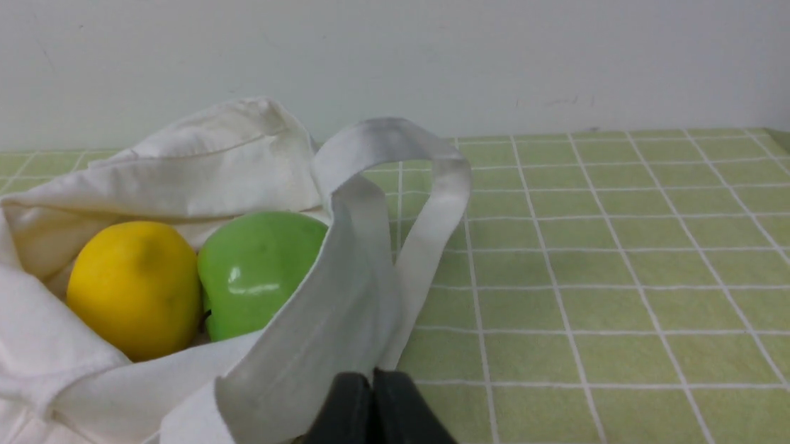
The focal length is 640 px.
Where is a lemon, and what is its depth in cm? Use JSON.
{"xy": [133, 293], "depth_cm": 29.6}
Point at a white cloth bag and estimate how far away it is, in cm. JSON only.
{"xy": [96, 424], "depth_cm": 25.6}
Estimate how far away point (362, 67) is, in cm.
55.7
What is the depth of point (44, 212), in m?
0.33
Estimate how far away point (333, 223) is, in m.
0.27
